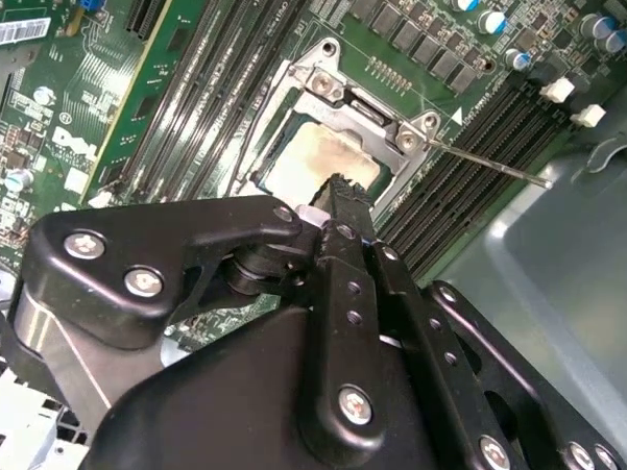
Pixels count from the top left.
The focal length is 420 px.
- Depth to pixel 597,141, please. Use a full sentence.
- Measured from the camera, pixel 597,141 is 18.3 cm away.
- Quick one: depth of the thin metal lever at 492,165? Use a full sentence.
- The range from the camera to the thin metal lever at 492,165 is 19.7 cm.
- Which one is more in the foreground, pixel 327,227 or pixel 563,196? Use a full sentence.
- Between pixel 327,227 and pixel 563,196, the one closer to the camera is pixel 327,227.
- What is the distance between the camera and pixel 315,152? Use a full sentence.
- Pixel 315,152 has a depth from the camera of 18.5 cm.
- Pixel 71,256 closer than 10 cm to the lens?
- Yes.
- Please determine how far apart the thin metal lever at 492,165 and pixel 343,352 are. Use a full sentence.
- The distance from the thin metal lever at 492,165 to pixel 343,352 is 15.8 cm.
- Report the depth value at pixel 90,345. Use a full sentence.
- From the look of it, pixel 90,345 is 6.6 cm from the camera.
